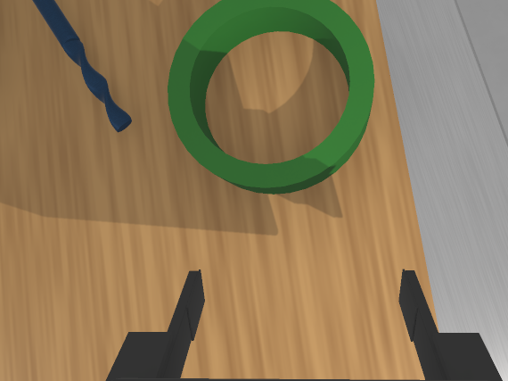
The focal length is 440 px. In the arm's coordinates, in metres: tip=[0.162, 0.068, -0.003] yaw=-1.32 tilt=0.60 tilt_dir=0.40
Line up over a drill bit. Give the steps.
Drill bit: pixel (77, 53)
Spot straight below the gripper: (309, 277)
Offset right in the image ≈ -0.124 m
Offset up in the image ≈ 0.120 m
Image right, in the arm's axes = (cos(yaw), sin(yaw)) = (cos(-1.32), sin(-1.32)) = (0.248, -0.969)
Image up, in the arm's axes = (-sin(yaw), cos(yaw)) = (0.969, 0.248)
Move = offset right × image right + offset up × image up = -0.124 × (0.248, -0.969) + 0.120 × (0.969, 0.248) = (0.086, 0.150) m
New position = tip + move = (0.162, 0.068) + (0.086, 0.150) = (0.248, 0.218) m
Length of the move = √(0.086² + 0.150²) = 0.173 m
Lined up already (within 0.02 m)? 0.173 ≥ 0.02, so no
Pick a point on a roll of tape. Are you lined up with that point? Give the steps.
Roll of tape: pixel (242, 26)
Spot straight below the gripper: (309, 277)
Offset right in the image ≈ -0.031 m
Offset up in the image ≈ 0.126 m
Image right, in the arm's axes = (cos(yaw), sin(yaw)) = (cos(-1.32), sin(-1.32)) = (0.248, -0.969)
Image up, in the arm's axes = (-sin(yaw), cos(yaw)) = (0.969, 0.248)
Move = offset right × image right + offset up × image up = -0.031 × (0.248, -0.969) + 0.126 × (0.969, 0.248) = (0.114, 0.061) m
New position = tip + move = (0.162, 0.068) + (0.114, 0.061) = (0.276, 0.129) m
Length of the move = √(0.114² + 0.061²) = 0.129 m
Lined up (within 0.02 m)? 0.129 ≥ 0.02, so no
